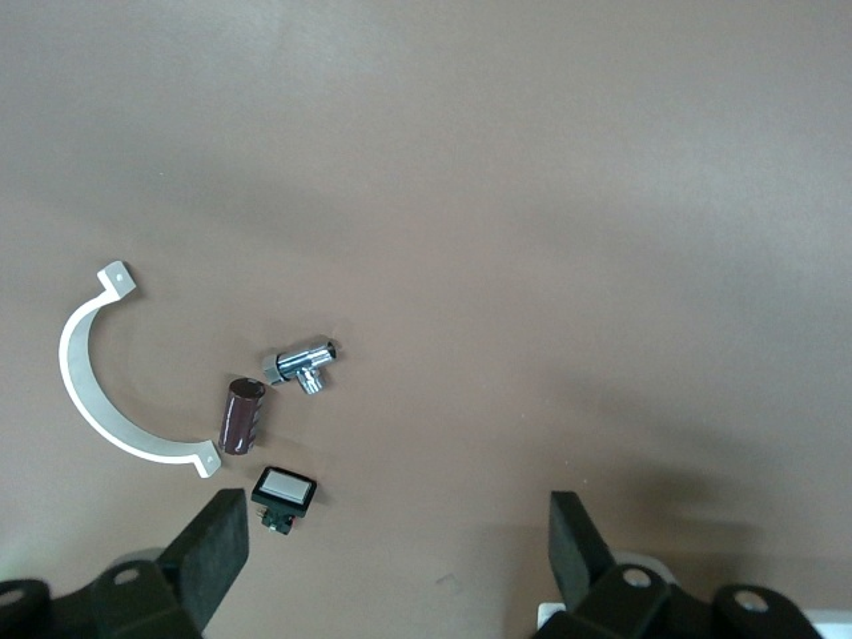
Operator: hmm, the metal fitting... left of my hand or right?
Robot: left
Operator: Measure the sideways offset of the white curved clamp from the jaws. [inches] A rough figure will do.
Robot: left by 12 inches
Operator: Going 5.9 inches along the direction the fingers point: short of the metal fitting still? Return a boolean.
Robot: true
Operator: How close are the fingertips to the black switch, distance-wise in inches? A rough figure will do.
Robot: 13 inches
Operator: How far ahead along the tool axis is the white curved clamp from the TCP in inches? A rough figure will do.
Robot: 11 inches
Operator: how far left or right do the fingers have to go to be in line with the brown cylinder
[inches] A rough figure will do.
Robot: left by 6 inches
